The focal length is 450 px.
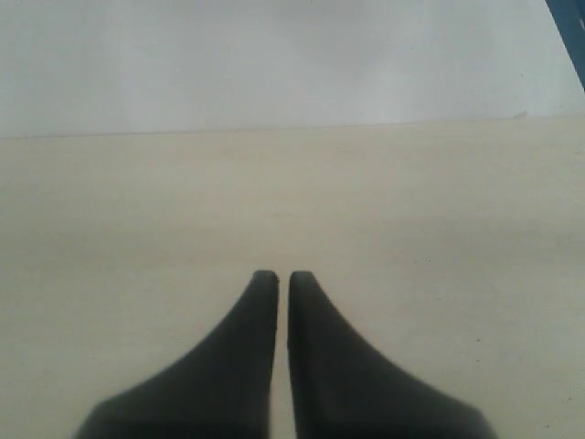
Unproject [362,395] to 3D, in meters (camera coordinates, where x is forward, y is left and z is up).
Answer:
(0.061, -0.010, -0.026)

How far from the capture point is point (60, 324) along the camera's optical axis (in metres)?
0.363

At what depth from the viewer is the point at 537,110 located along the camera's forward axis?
669 mm

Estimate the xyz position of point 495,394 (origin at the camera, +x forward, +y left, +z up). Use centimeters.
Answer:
(29.4, -13.3, -12.6)

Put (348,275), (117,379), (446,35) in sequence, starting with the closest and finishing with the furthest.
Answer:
(117,379)
(348,275)
(446,35)

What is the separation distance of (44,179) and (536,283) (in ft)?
1.832

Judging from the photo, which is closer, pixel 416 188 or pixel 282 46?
pixel 416 188

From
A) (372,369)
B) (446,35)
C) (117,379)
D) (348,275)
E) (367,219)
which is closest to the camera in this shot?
(372,369)

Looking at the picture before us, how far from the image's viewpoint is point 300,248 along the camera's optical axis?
0.432 meters

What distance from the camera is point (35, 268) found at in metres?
0.425

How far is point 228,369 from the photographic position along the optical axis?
69mm

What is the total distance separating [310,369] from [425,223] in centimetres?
40.7

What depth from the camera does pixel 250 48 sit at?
0.608m

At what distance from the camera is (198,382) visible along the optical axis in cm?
6.3

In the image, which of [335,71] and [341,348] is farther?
[335,71]

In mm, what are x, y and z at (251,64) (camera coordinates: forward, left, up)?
(621, 54, 186)

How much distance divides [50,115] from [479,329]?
624mm

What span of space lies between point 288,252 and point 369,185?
154mm

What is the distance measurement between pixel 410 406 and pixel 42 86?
704 millimetres

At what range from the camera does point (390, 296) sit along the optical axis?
1.222 feet

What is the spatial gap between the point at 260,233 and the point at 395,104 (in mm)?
326

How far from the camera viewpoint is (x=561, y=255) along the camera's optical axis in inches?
16.09

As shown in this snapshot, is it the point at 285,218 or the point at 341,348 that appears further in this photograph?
the point at 285,218
